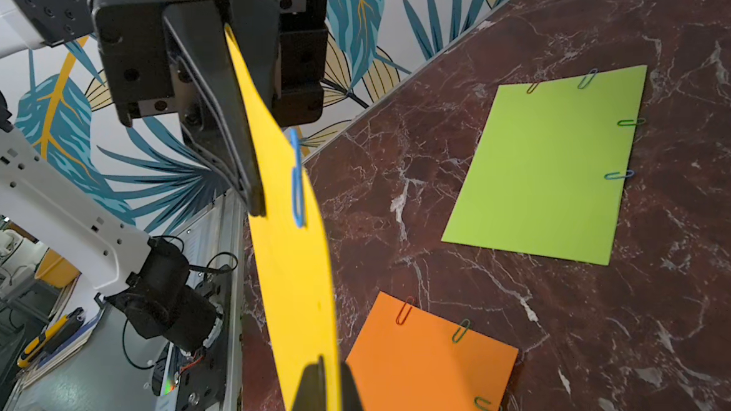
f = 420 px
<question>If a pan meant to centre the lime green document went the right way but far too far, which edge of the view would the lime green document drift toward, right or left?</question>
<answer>left</answer>
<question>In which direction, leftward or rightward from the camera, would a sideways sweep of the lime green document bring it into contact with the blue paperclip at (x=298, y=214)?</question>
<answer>leftward</answer>
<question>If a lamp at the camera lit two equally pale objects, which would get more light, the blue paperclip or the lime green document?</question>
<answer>the blue paperclip</answer>
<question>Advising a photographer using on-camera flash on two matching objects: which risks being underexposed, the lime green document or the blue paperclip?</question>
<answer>the lime green document</answer>
